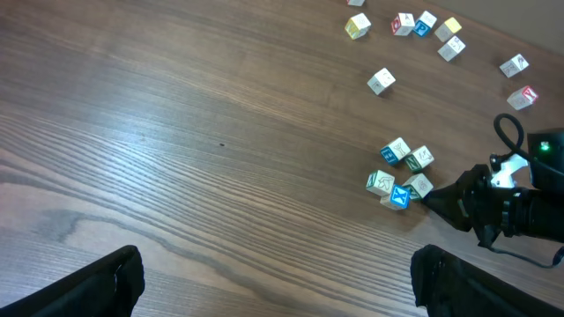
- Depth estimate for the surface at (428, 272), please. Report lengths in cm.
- About 9.0 cm
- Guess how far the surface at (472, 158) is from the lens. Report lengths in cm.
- About 52.3 cm
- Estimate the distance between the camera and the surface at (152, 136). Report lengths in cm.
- About 42.8 cm
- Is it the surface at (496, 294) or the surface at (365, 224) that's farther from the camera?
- The surface at (365, 224)
